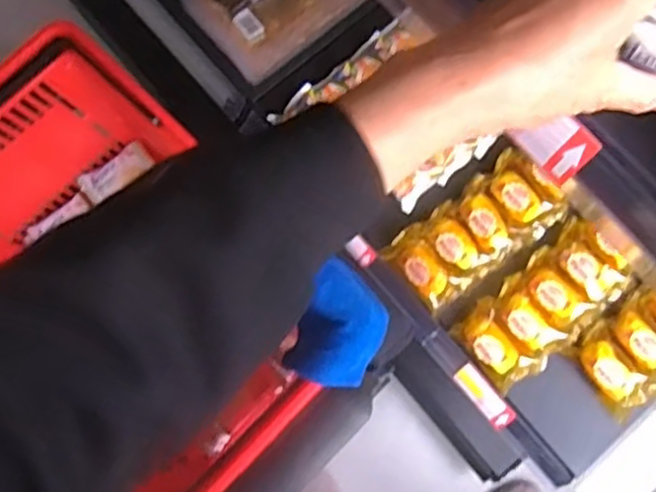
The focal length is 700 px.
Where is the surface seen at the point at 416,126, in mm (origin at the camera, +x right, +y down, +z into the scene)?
(38, -51, 294)

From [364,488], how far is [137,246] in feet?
3.794

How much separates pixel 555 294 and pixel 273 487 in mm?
412

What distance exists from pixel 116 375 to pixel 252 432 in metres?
0.427

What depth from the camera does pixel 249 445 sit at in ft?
2.224

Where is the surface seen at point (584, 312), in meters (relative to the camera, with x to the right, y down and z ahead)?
(0.334, 0.086, 0.884)

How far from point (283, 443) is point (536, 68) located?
1.728ft

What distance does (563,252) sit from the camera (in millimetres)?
899

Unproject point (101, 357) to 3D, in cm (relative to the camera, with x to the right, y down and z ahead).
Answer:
(-8.1, 4.0, 26.7)

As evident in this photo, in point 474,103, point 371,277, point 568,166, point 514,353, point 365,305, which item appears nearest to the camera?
point 474,103

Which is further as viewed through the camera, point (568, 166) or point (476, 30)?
point (568, 166)

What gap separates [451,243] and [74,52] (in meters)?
0.496

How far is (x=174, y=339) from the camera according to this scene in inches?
11.03

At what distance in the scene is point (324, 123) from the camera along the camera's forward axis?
0.970 ft

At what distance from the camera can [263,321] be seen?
314 mm

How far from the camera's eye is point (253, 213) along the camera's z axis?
0.918ft

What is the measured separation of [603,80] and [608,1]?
36 millimetres

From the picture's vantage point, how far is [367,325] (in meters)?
0.662

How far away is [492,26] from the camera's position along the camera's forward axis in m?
0.299

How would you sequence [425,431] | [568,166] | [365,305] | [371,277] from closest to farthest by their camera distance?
[568,166]
[365,305]
[371,277]
[425,431]

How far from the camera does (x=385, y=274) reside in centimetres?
97.1

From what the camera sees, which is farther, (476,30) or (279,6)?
(279,6)

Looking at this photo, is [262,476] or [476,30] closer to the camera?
[476,30]
